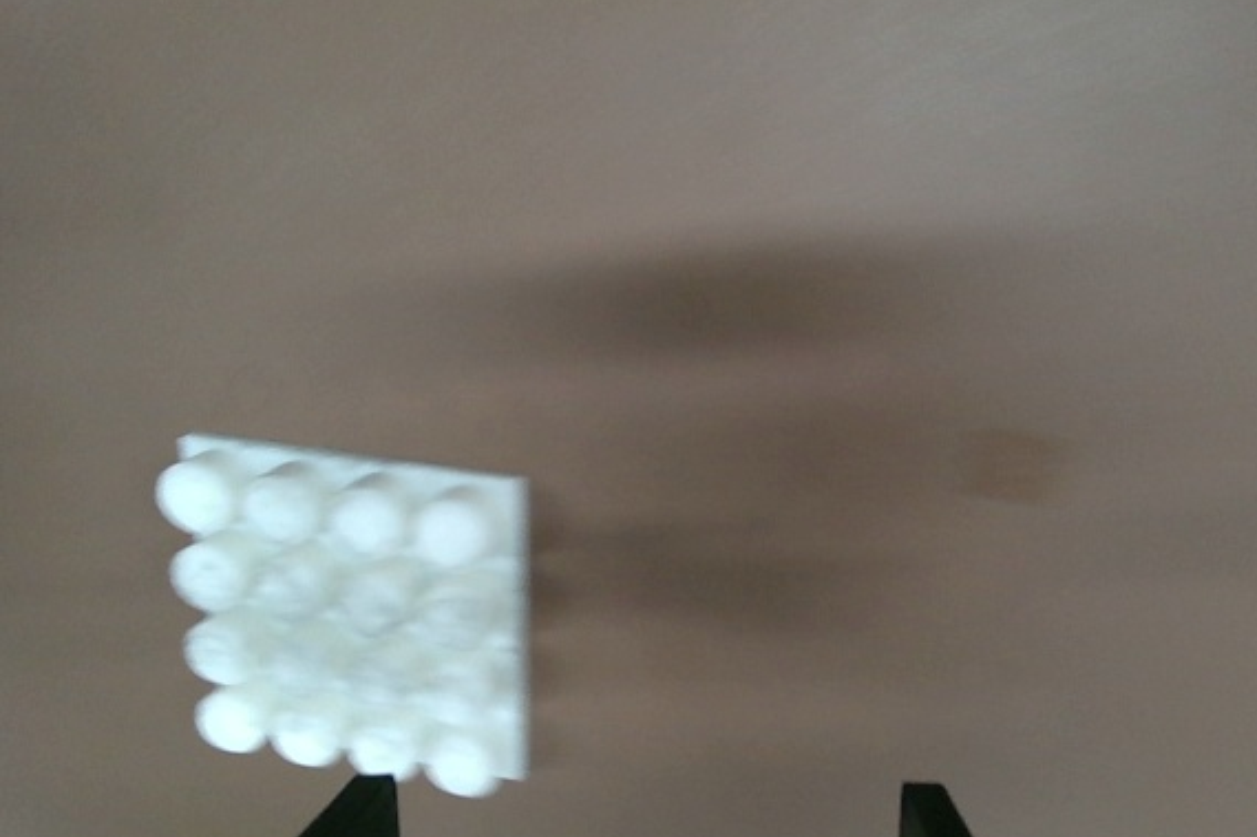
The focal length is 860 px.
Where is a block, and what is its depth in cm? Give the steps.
Position in the image: (361, 586)
Edges: (177, 593), (527, 642)
Span in the image = √((527 - 177)² + (642 - 593)²) = 353 px
Physical span ≈ 12.6 cm
Depth = focal length · physical span / span in the image = 860 · 12.6 / 353 = 30.7 cm
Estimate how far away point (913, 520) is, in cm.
27.8
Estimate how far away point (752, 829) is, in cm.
33.2
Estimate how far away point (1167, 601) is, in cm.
27.3
